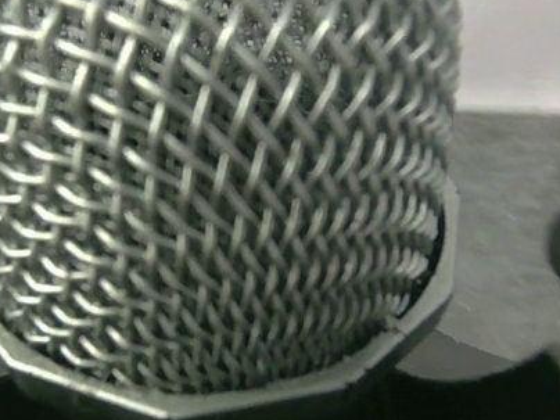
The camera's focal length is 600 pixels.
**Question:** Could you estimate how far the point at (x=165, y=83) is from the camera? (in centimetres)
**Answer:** It's roughly 4.8 cm from the lens.

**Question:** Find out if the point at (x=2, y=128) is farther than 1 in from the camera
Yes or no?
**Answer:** yes

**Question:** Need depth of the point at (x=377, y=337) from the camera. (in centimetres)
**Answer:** Approximately 6.6 cm.

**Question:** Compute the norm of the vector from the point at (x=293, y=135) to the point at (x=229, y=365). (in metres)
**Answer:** My estimate is 0.023 m.

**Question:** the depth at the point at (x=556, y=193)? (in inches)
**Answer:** Its depth is about 21.1 in.

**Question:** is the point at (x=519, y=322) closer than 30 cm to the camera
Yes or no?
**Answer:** no

